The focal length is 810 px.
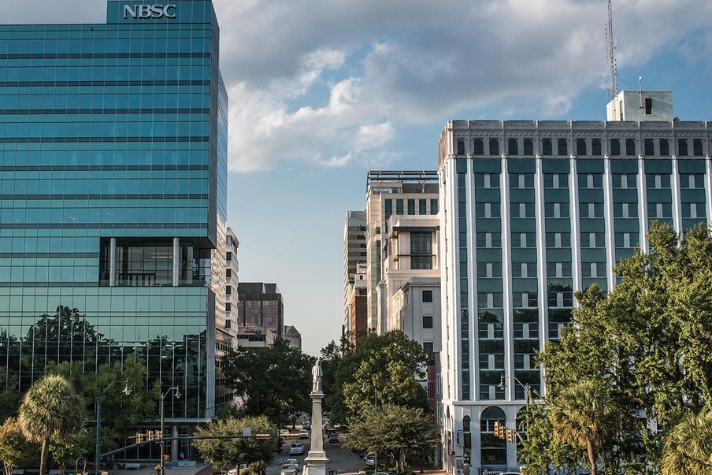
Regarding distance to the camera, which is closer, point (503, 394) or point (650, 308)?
point (650, 308)

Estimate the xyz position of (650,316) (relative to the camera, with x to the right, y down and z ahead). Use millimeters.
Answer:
(15602, 4201, 43561)

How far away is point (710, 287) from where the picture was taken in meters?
40.8

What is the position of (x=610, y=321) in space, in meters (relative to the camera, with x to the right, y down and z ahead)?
(14.00, 4.66, 45.04)

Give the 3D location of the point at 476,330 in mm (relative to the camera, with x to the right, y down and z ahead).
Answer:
(11750, 9132, 79607)

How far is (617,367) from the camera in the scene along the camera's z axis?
1844 inches

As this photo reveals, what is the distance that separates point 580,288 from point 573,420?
40.3 metres

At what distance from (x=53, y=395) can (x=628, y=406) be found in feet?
106

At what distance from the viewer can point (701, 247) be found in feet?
145

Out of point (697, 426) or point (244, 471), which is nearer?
point (697, 426)

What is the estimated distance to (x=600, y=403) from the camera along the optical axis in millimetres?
41604

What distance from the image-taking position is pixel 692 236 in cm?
4487

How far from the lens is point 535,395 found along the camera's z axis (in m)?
60.5

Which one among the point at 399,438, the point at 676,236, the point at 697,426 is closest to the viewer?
the point at 697,426

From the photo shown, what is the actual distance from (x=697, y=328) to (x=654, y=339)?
4.10 meters

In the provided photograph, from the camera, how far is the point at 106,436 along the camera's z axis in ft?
252

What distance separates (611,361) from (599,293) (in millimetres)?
6083

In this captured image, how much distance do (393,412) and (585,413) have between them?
124ft

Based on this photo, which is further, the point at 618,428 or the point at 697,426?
the point at 618,428

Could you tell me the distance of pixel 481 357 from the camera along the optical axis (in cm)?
7943

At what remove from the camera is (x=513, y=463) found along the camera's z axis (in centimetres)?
7794

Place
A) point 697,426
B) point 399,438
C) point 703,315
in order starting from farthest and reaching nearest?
point 399,438 → point 703,315 → point 697,426

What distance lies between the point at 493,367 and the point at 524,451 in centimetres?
2903
